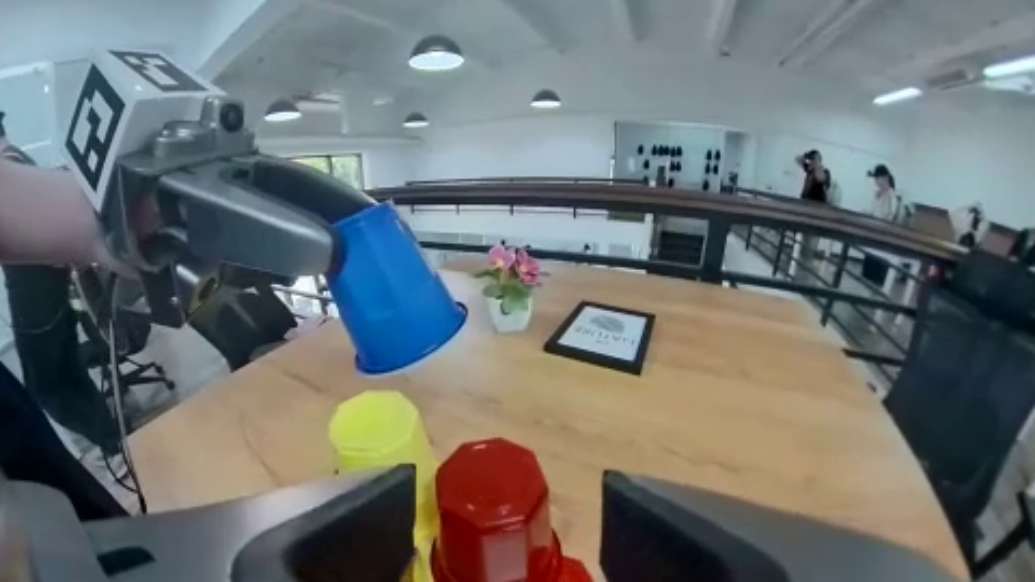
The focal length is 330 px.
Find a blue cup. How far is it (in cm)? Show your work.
Pixel: (399, 313)
Edges: (349, 215), (421, 358)
Size in pixels = √((421 - 349)² + (358 - 215)²) = 160 px
Physical size ≈ 7.5 cm
Depth = focal length × physical size / size in pixels = 330 × 7.5 / 160 = 15.5 cm
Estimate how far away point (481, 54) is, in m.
4.482
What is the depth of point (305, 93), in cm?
414.3
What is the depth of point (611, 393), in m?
0.416
